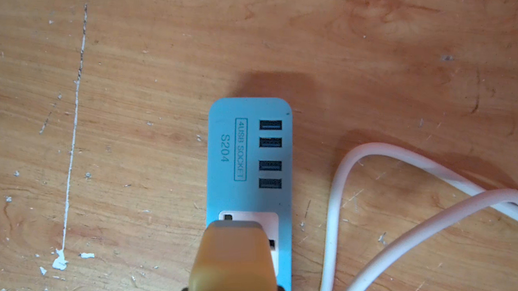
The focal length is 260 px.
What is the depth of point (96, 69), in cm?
19.5
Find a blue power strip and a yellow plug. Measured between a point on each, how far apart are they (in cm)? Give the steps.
Blue power strip: at (250, 135), depth ≈ 15.3 cm
Yellow plug: at (231, 271), depth ≈ 7.7 cm
Difference across the image ≈ 4.3 cm
Depth difference = 15.3 - 7.7 = 7.6 cm
Straight-line distance = sqrt(difference across the image^2 + depth difference^2) = sqrt(4.3^2 + 7.6^2) = 8.7 cm
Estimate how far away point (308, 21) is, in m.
0.185
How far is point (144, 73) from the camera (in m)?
0.192
